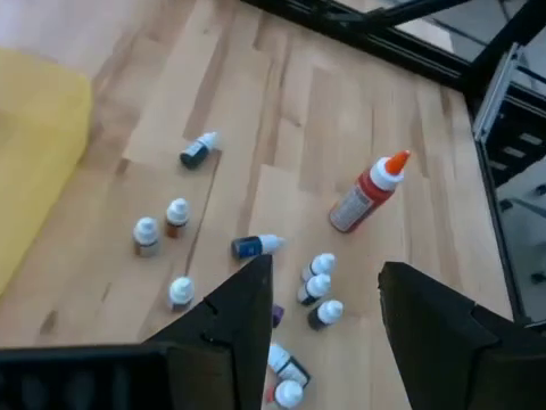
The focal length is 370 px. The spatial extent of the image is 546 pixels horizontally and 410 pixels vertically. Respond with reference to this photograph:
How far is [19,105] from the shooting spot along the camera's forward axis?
1.109 ft

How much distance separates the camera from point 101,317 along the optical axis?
283 millimetres

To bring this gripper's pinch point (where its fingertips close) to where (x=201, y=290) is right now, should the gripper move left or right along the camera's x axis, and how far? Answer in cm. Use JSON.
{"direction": "left", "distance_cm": 7.7}

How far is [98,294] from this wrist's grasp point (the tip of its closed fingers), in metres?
0.241

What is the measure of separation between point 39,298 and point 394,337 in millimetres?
276

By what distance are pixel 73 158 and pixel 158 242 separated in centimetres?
10.6

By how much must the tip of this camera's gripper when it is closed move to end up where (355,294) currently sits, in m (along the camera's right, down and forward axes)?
(0.064, 0.067, 0.248)

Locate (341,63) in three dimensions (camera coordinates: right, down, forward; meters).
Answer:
(0.103, -0.211, 0.543)

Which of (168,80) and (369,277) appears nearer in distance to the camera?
(369,277)

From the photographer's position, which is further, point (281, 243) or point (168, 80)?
point (168, 80)

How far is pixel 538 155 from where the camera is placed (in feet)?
2.231

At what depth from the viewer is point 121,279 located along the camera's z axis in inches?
11.82

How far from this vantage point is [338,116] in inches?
18.88

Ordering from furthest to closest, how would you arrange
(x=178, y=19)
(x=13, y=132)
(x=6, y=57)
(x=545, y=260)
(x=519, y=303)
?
(x=545, y=260) → (x=178, y=19) → (x=519, y=303) → (x=13, y=132) → (x=6, y=57)

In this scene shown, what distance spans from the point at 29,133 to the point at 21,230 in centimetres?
9.7

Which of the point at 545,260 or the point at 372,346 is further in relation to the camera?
the point at 545,260

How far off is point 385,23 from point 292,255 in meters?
0.394

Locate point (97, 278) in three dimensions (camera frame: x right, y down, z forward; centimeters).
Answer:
(-13.7, 5.7, 29.5)

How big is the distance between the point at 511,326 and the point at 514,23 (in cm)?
61.8

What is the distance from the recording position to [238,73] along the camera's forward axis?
462 millimetres

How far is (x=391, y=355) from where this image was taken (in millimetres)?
335

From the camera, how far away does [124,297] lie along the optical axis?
0.294 metres

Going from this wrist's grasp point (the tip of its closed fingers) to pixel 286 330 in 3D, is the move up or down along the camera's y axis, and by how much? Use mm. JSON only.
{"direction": "down", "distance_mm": 89}

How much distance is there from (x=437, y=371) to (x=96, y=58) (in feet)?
1.456

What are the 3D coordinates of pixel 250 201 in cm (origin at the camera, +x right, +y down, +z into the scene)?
(-2.2, -0.4, 37.3)

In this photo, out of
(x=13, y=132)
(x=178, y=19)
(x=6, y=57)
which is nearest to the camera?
(x=6, y=57)

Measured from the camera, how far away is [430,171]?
483 millimetres
